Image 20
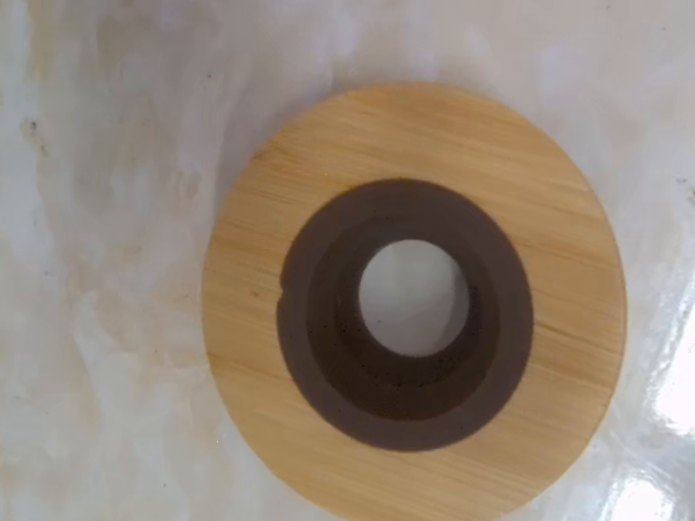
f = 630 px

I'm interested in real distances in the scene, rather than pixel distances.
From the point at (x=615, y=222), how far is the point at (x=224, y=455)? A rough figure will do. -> 13 cm.
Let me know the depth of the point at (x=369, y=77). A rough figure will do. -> 17 cm.
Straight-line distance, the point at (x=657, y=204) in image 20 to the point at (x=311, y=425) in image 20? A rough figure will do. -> 10 cm.
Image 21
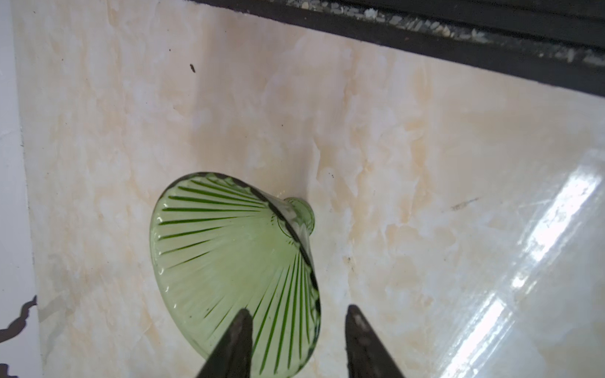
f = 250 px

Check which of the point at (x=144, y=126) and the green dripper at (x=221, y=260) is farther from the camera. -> The point at (x=144, y=126).
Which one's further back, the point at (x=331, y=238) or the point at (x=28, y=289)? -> The point at (x=28, y=289).
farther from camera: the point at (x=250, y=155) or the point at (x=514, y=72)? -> The point at (x=250, y=155).
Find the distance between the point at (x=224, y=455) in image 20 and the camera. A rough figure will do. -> 19 cm.
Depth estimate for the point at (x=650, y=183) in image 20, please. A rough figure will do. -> 16 cm.
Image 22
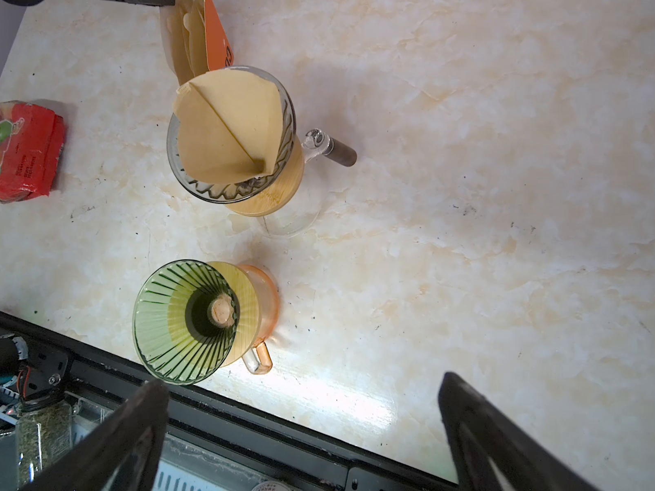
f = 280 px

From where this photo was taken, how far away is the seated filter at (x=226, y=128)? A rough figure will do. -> 24 cm.
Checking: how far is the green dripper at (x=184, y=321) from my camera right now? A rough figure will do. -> 27 cm.
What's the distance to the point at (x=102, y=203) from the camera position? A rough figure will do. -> 41 cm.
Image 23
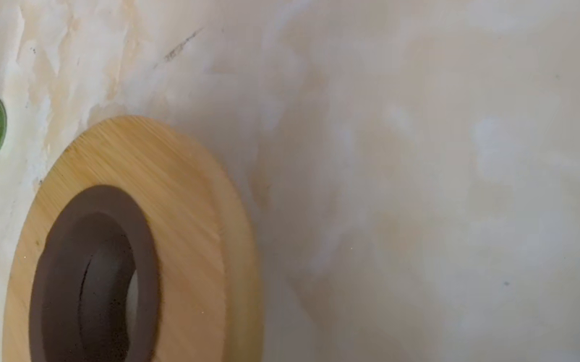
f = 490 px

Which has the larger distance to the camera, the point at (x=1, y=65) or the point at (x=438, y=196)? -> The point at (x=1, y=65).
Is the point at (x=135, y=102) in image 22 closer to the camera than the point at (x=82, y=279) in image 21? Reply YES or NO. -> NO.
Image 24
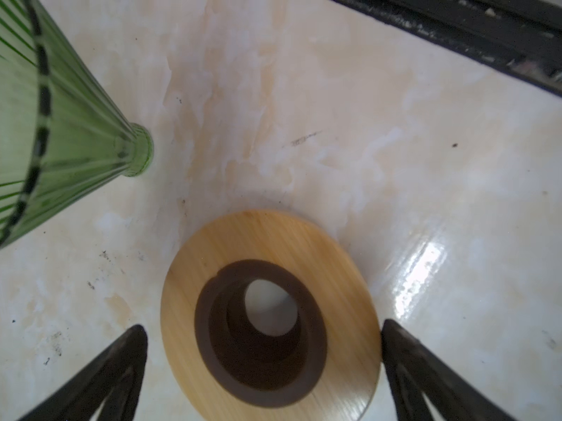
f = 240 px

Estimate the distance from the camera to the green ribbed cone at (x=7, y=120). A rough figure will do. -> 10 cm.
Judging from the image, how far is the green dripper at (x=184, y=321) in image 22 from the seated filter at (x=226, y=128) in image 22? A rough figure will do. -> 19 cm.
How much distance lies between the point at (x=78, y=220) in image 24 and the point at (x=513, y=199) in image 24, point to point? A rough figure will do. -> 24 cm.
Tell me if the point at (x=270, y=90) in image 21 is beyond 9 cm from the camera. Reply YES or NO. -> YES.
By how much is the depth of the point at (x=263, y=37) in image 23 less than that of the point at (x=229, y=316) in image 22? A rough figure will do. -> 14 cm.
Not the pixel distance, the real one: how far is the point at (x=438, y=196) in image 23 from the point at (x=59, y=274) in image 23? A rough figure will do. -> 10 cm.
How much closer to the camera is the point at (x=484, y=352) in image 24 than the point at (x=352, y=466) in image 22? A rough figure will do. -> 22 cm.
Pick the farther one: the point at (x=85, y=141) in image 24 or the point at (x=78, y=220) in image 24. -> The point at (x=78, y=220) in image 24.
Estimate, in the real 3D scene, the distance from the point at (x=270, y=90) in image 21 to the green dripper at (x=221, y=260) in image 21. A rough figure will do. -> 11 cm.
